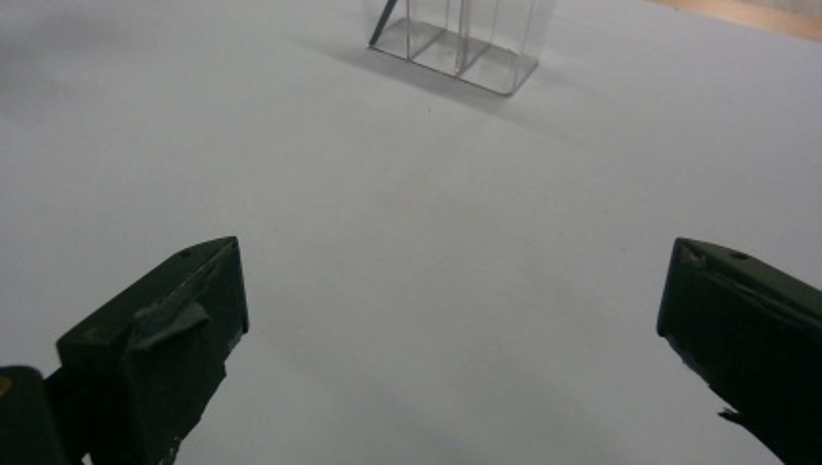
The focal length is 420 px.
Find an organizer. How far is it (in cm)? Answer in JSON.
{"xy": [475, 39], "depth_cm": 27.8}
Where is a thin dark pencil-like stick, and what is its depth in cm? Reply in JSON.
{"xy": [379, 33], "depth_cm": 32.0}
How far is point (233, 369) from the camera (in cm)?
18.4
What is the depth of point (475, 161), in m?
0.26
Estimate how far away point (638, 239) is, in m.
0.23
